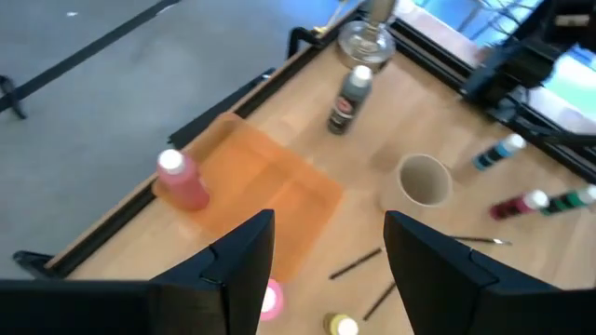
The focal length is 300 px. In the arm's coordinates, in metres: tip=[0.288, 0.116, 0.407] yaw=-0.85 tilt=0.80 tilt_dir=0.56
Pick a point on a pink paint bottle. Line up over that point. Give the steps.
Pink paint bottle: at (179, 175)
Spot straight below the gripper: (267, 292)
Offset right in the picture ≈ -0.128 m
Offset up in the picture ≈ 0.133 m
Picture right, in the arm's axes = (cos(yaw), sin(yaw)) = (cos(-0.85), sin(-0.85)) = (0.660, -0.751)
Picture up, in the arm's axes = (-sin(yaw), cos(yaw)) = (0.751, 0.660)
Move = offset right * picture right + offset up * picture up = -0.128 * (0.660, -0.751) + 0.133 * (0.751, 0.660) = (0.015, 0.184) m
Target = tip + move = (0.288, 0.116) + (0.015, 0.184) = (0.303, 0.300) m
Distance to move = sqrt(0.015^2 + 0.184^2) = 0.185 m
Lined up before moving (within 0.02 m)? 0.185 >= 0.02, so no
